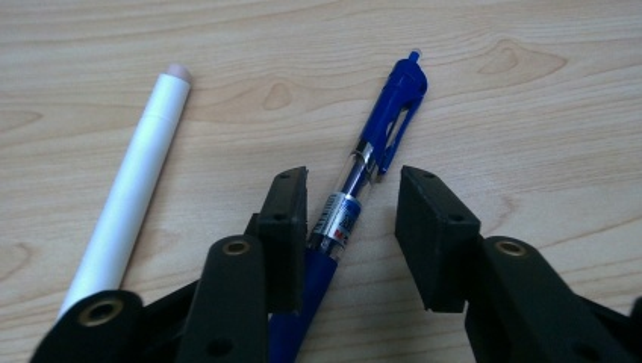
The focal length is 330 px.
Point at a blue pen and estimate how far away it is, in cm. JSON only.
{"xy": [405, 89], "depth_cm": 12.6}
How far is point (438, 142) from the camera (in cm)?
12.5
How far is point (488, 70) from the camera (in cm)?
14.0
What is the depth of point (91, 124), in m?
0.139
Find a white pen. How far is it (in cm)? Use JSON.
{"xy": [105, 259], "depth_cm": 10.1}
